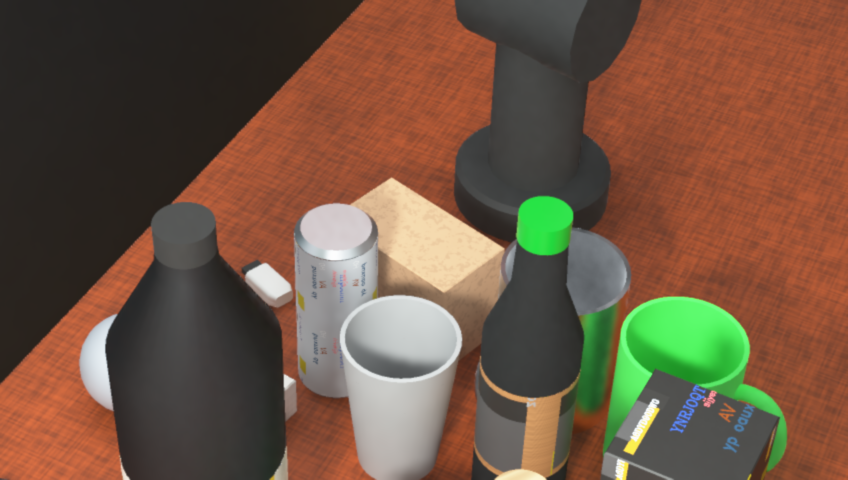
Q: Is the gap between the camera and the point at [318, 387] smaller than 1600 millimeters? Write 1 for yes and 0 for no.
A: 1
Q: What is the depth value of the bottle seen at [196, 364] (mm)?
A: 789 millimeters.
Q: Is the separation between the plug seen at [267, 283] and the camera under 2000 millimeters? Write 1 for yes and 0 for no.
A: 1
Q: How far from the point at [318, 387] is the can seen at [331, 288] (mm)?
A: 95 millimeters.
